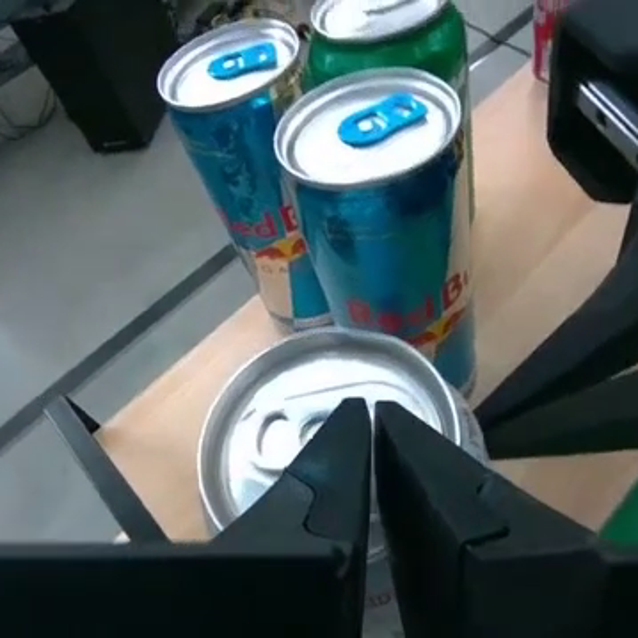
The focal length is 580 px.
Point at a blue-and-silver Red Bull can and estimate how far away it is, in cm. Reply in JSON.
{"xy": [370, 139], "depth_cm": 15.2}
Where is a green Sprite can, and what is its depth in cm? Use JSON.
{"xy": [374, 32], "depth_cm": 20.6}
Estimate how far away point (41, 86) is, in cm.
258.1
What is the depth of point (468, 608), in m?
0.057
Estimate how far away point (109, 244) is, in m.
1.951
